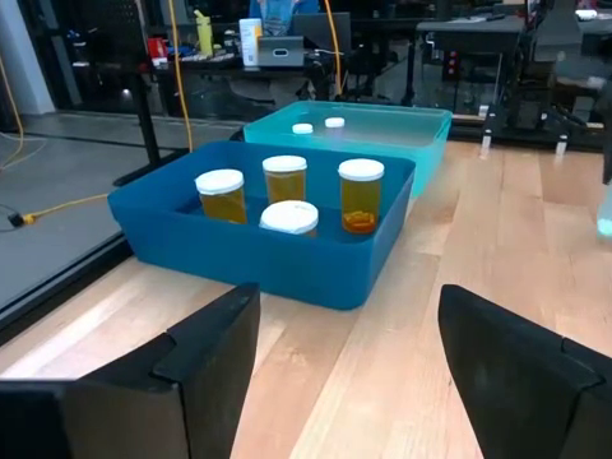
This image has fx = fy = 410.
> What distance is there between point [538, 61] and point [255, 93]? I need it in cm. Return JSON.
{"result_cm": 246}
> Point [255, 93] closer than 120 cm to the lens? Return JSON.
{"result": false}
> How far is point [137, 68] to point [33, 135]? I need it in cm. Return JSON.
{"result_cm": 239}
> Determine whether point [137, 68] is located at a distance greater than 100 cm from the camera. Return JSON.
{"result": true}
> Please identify which of point [538, 61] and point [315, 46] is nearest the camera. Return JSON.
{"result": "point [538, 61]"}
> From the camera's point of view, how much farther is point [120, 131] than point [88, 33]? I need it in cm. Return JSON.
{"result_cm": 141}
> Could you work out the distance between point [315, 46] and point [120, 131]? I need it in cm. Return JSON.
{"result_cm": 252}
